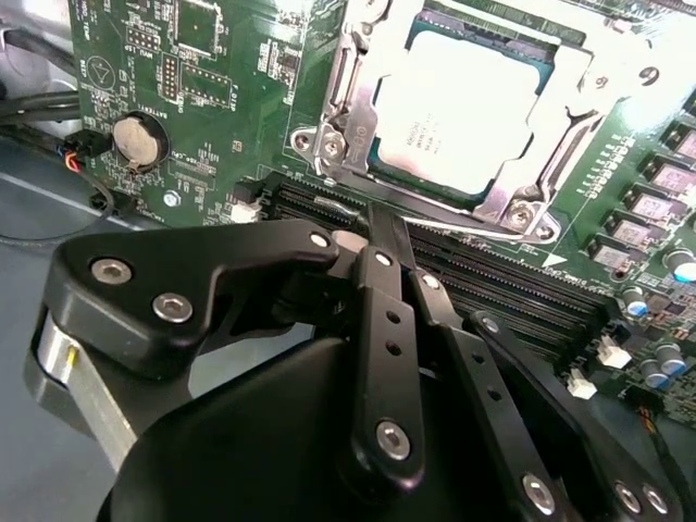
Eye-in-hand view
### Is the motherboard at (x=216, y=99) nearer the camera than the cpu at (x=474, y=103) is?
no

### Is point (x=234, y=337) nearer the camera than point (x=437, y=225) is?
yes

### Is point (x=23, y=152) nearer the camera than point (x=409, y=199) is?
no

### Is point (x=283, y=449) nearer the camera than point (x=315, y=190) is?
yes

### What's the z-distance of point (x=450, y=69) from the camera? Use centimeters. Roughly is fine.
13cm

